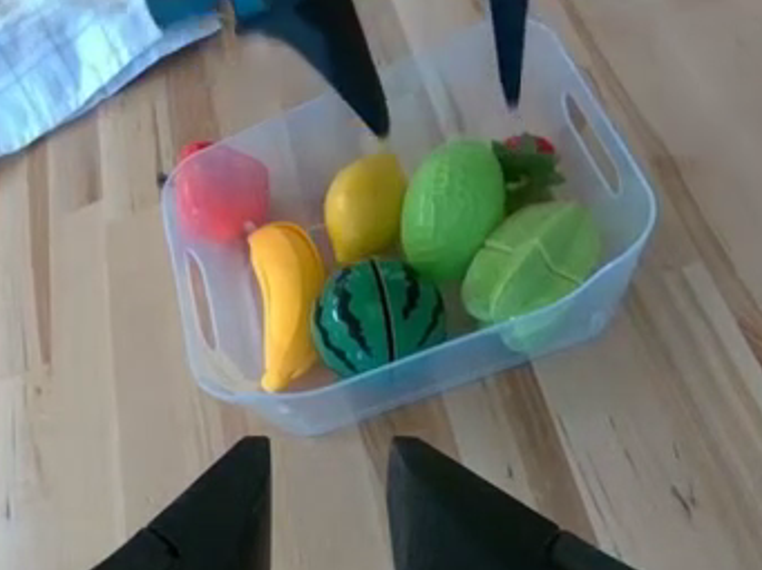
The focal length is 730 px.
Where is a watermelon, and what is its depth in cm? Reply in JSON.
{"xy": [376, 323], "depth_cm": 32.6}
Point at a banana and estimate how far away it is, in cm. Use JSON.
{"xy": [287, 264], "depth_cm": 35.8}
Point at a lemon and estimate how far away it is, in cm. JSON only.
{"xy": [367, 186], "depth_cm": 35.9}
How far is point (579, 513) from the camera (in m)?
0.310
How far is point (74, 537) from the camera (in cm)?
39.1
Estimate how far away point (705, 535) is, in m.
0.290
